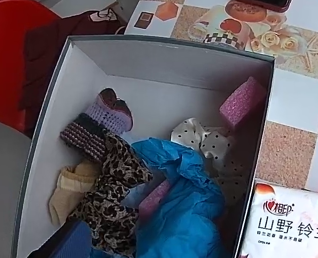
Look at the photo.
[INFO] d(the tissue pack at (298,238), the surface at (290,125)): 129 mm
[INFO] the tissue pack at (298,238) depth value: 202 mm
[INFO] nearest pick (the white box at (159,62), the surface at (48,34)): the white box at (159,62)
[INFO] nearer the camera, the surface at (211,213) or the surface at (304,115): the surface at (211,213)
[INFO] sensor-to-surface at (285,107) distance: 289 mm
[INFO] camera-to-surface at (124,236) distance: 227 mm
[INFO] the surface at (290,125) camera range: 283 mm
[INFO] the surface at (88,52) observed depth: 298 mm
